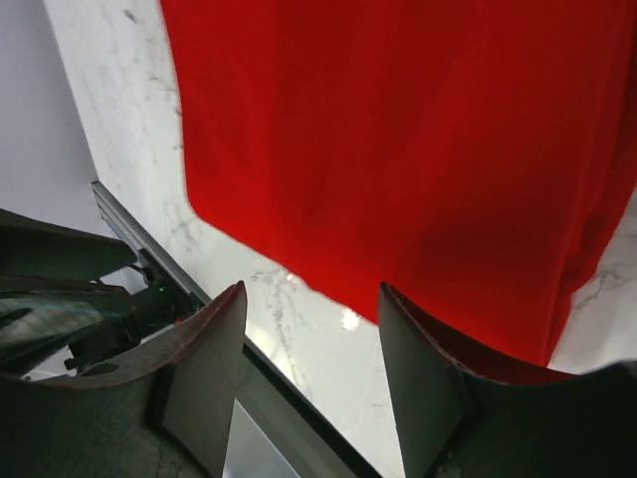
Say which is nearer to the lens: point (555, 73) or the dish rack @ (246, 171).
Dish rack not visible.

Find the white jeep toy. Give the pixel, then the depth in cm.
No white jeep toy in this image.

Tell me the distance from the camera to the red t-shirt @ (398, 129). Round it.
Approx. 15 cm.

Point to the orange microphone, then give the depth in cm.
No orange microphone visible.

I want the one farther from the camera, point (446, 92) or point (90, 399).
Point (446, 92).

